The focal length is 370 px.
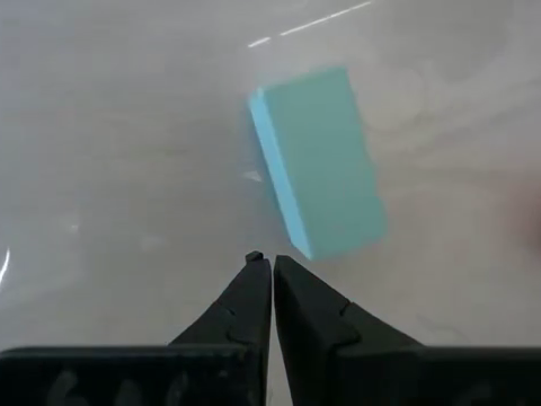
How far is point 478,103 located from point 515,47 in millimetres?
28

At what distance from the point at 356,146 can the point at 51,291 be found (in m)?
0.14

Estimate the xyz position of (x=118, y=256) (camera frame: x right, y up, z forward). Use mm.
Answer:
(-64, -22, 148)

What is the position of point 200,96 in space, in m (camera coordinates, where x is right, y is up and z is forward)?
(-0.029, 0.043, 0.145)

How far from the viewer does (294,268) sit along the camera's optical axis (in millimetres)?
95

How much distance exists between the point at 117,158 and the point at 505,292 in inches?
7.53

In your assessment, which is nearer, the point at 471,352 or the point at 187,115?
the point at 471,352

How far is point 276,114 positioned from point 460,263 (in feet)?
0.39

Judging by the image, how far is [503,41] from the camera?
0.546 feet

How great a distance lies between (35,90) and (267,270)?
115 millimetres

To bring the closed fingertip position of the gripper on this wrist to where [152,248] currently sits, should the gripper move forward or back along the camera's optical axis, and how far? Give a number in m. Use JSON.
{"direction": "forward", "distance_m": 0.040}

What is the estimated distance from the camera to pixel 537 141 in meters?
0.18

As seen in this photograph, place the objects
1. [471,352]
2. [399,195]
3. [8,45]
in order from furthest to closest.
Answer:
[399,195] > [8,45] > [471,352]

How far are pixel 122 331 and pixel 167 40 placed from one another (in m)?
0.12

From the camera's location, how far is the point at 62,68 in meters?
0.13

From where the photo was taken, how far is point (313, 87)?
0.413ft

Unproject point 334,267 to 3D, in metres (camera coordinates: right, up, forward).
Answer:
(0.028, -0.029, 0.167)

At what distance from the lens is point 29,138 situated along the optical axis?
0.442 feet

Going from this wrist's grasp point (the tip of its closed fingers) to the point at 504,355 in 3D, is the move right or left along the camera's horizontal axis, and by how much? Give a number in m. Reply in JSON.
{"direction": "right", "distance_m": 0.022}

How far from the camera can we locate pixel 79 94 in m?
0.14

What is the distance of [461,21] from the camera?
16.1 cm

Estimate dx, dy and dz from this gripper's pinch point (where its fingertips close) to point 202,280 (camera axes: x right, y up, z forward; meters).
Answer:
(-0.030, -0.013, 0.046)

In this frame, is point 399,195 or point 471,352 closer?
point 471,352

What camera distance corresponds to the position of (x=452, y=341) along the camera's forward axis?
0.18 m

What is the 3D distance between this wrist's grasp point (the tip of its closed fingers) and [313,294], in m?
0.03

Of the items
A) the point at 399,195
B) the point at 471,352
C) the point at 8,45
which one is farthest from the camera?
the point at 399,195

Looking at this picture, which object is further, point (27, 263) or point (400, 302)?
point (400, 302)
